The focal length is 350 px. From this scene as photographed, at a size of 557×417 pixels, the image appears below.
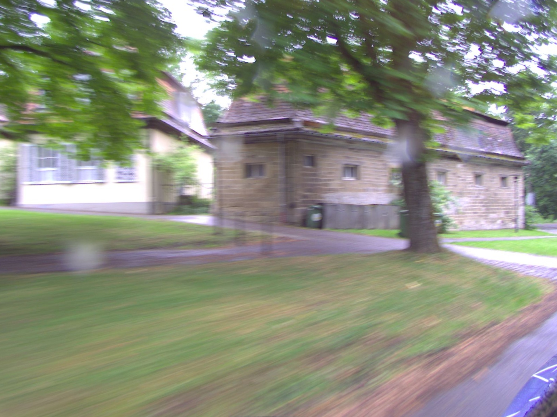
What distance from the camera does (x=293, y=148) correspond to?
14.4 m

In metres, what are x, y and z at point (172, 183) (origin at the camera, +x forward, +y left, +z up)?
(17.96, 5.59, 1.27)

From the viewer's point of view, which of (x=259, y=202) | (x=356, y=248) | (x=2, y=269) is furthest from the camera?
(x=259, y=202)

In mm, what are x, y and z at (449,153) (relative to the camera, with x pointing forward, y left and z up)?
(20116, -9801, 3049)

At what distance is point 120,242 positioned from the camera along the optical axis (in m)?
8.24

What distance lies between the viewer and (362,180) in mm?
16456

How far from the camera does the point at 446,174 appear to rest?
66.9 feet

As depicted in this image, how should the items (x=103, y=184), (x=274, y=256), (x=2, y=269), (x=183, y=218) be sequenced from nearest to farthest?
(x=2, y=269) < (x=274, y=256) < (x=183, y=218) < (x=103, y=184)

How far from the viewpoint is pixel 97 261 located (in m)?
6.20

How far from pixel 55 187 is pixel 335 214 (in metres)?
13.5

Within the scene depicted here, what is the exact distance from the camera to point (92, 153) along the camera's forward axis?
39.2 ft

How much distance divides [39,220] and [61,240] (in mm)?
3825

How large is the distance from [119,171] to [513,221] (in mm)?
25365

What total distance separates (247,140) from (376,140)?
20.1 ft

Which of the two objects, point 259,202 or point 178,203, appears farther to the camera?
point 178,203

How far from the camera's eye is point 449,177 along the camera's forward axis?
2035 centimetres

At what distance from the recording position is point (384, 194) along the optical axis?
1724 centimetres

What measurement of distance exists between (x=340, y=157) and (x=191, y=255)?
10153 millimetres

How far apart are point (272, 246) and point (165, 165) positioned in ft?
32.1

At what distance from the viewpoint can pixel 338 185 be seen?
15627 millimetres

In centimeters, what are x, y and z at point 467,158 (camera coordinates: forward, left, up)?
(2139, -1145, 292)

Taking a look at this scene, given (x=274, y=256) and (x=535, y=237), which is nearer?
(x=274, y=256)

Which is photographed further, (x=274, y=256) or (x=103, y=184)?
(x=103, y=184)
